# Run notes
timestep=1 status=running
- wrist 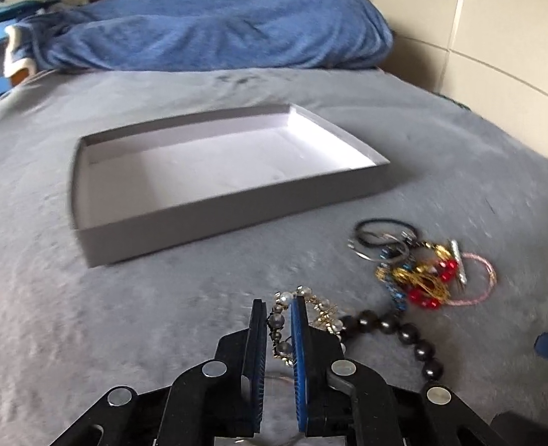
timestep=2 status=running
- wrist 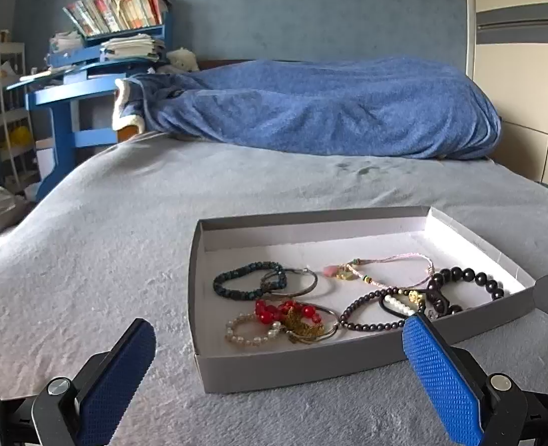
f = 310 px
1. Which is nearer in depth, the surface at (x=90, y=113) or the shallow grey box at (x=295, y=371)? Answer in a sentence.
The shallow grey box at (x=295, y=371) sits closer.
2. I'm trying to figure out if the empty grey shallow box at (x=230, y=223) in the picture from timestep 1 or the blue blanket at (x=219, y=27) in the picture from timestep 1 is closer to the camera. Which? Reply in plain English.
The empty grey shallow box, by the look of it.
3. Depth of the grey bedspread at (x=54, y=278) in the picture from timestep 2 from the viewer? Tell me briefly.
Looks like 0.254 m.
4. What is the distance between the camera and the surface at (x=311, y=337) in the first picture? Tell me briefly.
Roughly 0.094 m from the viewpoint.
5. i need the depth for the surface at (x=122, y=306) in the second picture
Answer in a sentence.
Its depth is about 0.235 m.
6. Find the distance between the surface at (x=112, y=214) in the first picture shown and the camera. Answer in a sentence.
It's roughly 0.248 m from the lens.
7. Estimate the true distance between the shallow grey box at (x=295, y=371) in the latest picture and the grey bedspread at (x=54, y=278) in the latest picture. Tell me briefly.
Roughly 0.254 m in a straight line.
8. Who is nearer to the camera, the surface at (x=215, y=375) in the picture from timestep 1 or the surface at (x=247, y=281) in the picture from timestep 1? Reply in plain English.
Going with the surface at (x=215, y=375) in the picture from timestep 1.
